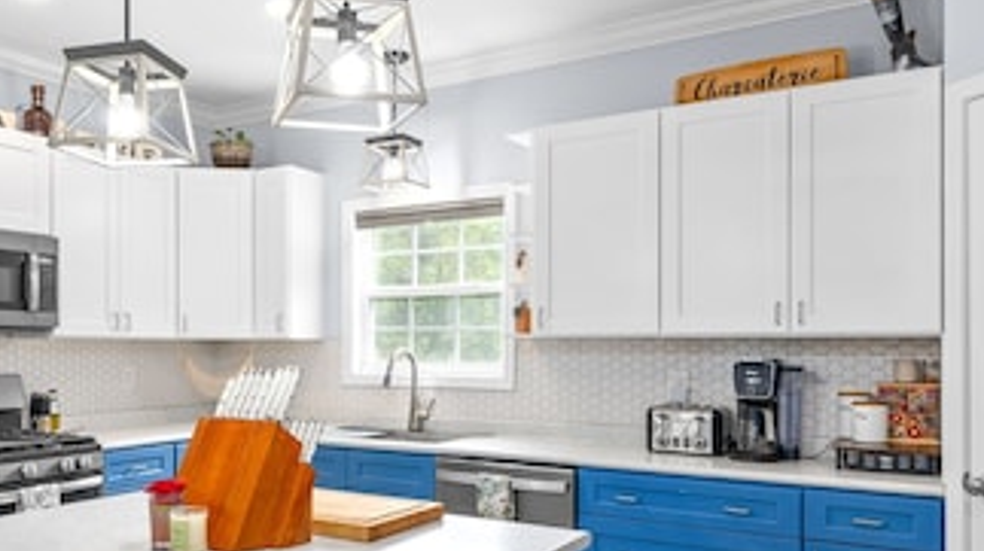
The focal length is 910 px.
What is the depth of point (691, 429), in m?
3.730
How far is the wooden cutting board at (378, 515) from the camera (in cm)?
217.6
